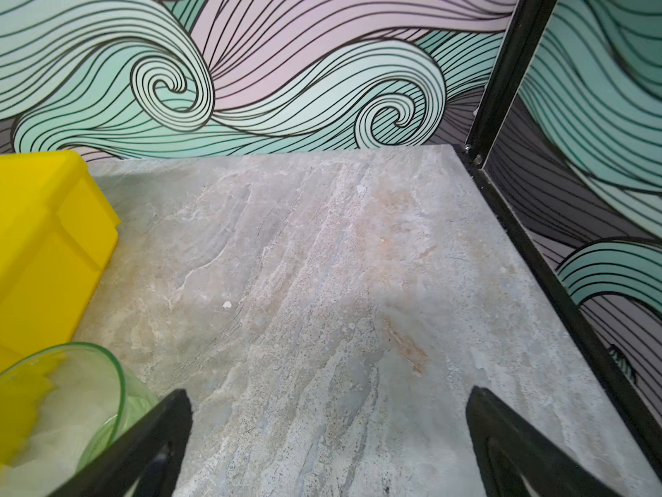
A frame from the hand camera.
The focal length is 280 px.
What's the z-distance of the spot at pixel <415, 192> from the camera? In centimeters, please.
Roughly 37.7 cm
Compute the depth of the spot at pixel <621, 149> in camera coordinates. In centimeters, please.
Roughly 27.7 cm
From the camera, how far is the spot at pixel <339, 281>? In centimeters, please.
Roughly 28.9 cm
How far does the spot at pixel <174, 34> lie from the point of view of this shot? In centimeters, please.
Roughly 35.7 cm
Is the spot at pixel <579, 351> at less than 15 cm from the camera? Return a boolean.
False
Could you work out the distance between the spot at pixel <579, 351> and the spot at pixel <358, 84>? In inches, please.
Roughly 15.6 in
